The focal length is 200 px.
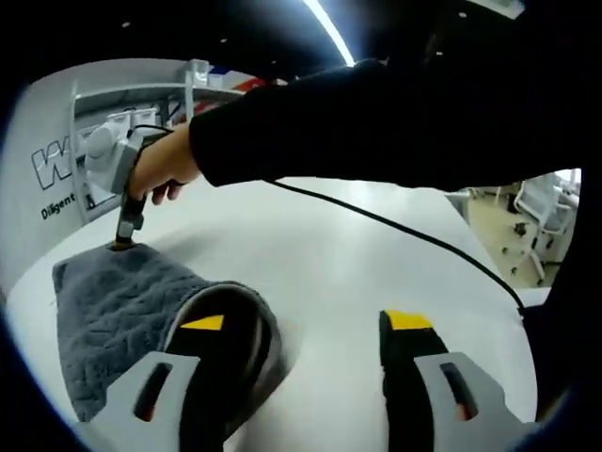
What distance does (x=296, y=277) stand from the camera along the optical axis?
18.9cm

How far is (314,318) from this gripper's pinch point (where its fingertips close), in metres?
0.028

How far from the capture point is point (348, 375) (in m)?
0.095

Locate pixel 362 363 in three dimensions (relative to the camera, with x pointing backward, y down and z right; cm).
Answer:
(-10.1, 8.7, 3.7)

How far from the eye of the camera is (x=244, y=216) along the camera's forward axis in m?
0.356

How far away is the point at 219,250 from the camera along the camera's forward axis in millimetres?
244

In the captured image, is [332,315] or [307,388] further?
[332,315]

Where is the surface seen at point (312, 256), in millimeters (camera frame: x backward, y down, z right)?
(-221, 34, 9)

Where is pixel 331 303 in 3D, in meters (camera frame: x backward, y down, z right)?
(-0.154, 0.063, 0.022)

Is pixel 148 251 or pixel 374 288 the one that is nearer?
pixel 374 288

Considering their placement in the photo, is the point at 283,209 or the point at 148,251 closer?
the point at 148,251

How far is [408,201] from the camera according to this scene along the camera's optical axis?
0.361m

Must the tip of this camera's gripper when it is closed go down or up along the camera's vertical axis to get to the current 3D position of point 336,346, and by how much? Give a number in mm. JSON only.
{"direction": "down", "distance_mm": 30}

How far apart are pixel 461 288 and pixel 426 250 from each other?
2.89 inches

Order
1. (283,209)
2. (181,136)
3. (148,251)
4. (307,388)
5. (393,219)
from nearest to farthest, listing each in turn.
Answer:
1. (307,388)
2. (181,136)
3. (148,251)
4. (393,219)
5. (283,209)

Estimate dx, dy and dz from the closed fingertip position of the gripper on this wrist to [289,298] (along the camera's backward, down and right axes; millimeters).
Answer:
(-39, 11, -11)

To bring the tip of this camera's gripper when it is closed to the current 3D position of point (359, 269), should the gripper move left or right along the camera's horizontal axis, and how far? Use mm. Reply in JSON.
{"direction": "right", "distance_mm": 57}

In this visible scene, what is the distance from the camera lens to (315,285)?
0.176 m

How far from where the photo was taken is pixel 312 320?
0.139m

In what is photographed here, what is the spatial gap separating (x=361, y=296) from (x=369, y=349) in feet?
0.175

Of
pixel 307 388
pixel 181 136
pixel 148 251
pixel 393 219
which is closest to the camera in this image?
pixel 307 388

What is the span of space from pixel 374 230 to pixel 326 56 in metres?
4.646

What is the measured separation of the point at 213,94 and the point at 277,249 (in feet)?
9.978

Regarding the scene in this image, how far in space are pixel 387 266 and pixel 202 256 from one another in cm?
22.1

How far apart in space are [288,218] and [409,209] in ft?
0.709

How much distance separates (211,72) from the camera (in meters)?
2.419

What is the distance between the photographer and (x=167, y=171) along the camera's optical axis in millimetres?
153
